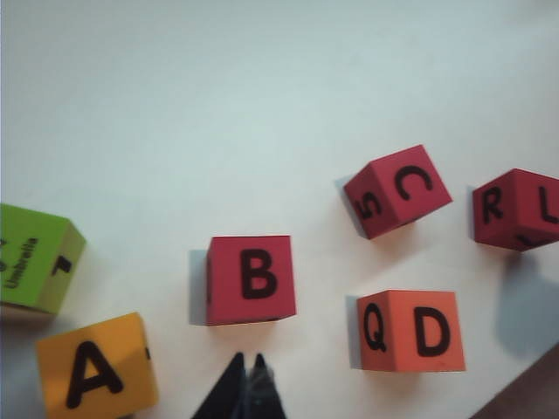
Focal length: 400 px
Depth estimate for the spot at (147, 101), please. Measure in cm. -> 32
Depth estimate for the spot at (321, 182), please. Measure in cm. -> 33
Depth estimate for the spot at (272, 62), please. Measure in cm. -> 36
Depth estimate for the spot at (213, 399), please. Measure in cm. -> 8
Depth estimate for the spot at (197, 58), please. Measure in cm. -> 34
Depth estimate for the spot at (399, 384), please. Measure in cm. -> 29
